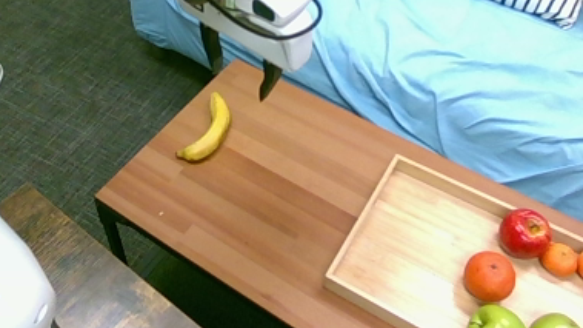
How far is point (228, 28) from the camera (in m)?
0.815
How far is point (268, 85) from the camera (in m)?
0.847
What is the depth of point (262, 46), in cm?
79.0
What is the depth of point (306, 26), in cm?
74.7
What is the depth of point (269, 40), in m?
0.772
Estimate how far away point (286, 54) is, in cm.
76.5
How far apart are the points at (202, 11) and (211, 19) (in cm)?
1.7
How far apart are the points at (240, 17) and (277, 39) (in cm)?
5.9
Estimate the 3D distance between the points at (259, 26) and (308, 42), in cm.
6.4
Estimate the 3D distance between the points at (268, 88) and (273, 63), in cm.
5.8
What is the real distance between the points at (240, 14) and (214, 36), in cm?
8.5
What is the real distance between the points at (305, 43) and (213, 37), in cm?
15.8
